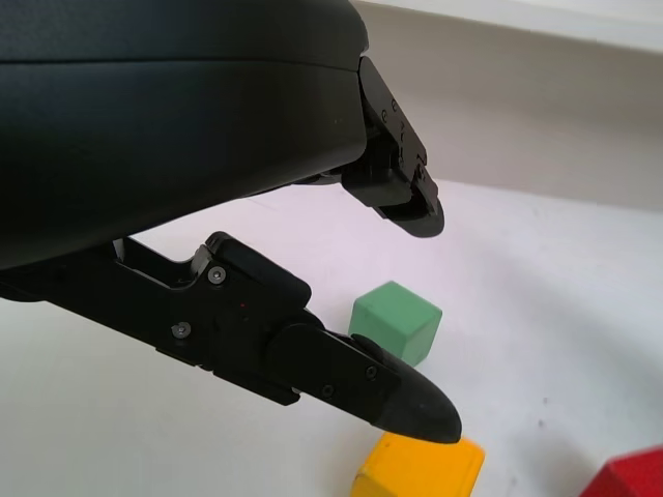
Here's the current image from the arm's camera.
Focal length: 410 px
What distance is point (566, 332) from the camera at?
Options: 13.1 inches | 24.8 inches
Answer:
13.1 inches
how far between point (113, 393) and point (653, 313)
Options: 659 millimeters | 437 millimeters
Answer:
437 millimeters
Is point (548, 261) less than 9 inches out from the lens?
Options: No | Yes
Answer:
No
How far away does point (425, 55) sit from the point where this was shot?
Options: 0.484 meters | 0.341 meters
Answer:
0.484 meters
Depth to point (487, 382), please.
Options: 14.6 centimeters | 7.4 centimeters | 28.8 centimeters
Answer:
28.8 centimeters
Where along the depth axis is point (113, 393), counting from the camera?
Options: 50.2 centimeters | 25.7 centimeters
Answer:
25.7 centimeters
